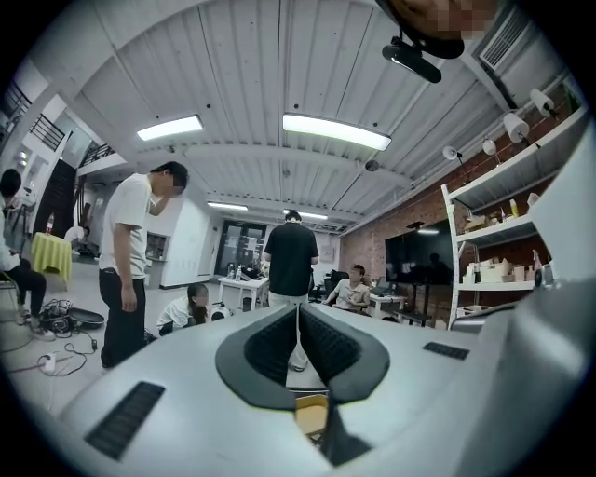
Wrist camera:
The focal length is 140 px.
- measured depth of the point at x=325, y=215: 376cm
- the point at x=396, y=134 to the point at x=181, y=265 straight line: 522cm
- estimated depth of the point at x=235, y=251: 443cm
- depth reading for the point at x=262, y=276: 302cm
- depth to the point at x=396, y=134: 144cm
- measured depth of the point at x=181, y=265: 308cm
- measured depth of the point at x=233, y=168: 261cm
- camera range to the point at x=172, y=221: 278cm
